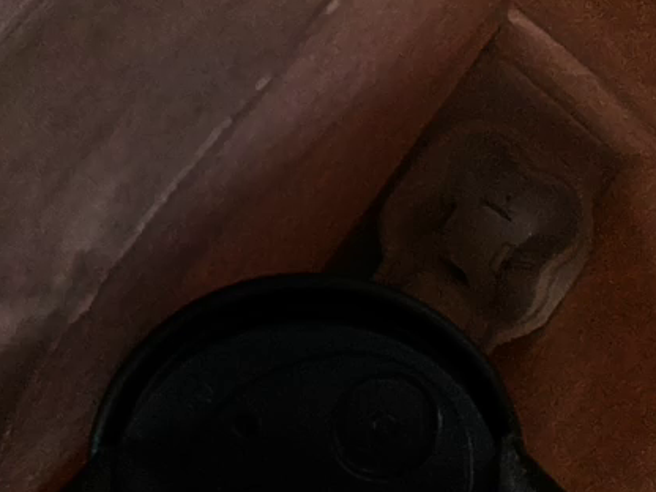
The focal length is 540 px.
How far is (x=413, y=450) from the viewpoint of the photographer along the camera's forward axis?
0.301 ft

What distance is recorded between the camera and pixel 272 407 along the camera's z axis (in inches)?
3.71

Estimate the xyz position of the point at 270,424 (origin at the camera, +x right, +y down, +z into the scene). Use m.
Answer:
(-0.010, 0.032, 0.093)

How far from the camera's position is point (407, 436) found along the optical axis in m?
0.09

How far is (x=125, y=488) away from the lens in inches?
3.47

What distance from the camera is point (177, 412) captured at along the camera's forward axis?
93 mm

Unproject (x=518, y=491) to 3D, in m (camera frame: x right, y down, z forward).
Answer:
(0.033, 0.042, 0.083)

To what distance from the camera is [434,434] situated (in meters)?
0.09

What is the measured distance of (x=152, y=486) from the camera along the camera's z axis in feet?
0.29

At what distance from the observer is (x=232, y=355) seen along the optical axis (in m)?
0.10

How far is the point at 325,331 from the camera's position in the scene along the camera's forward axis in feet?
0.32
